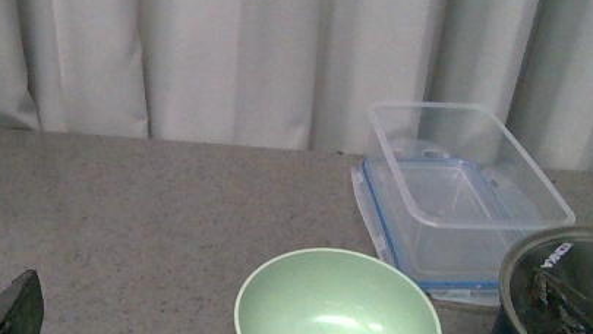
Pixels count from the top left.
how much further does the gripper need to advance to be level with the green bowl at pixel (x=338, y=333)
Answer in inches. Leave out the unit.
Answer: 9.2
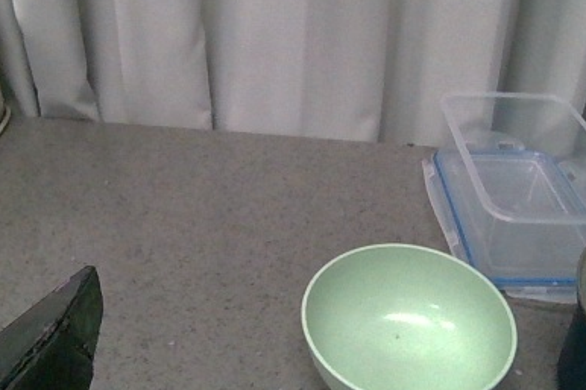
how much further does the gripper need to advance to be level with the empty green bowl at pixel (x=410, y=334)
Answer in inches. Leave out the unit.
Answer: 9.1
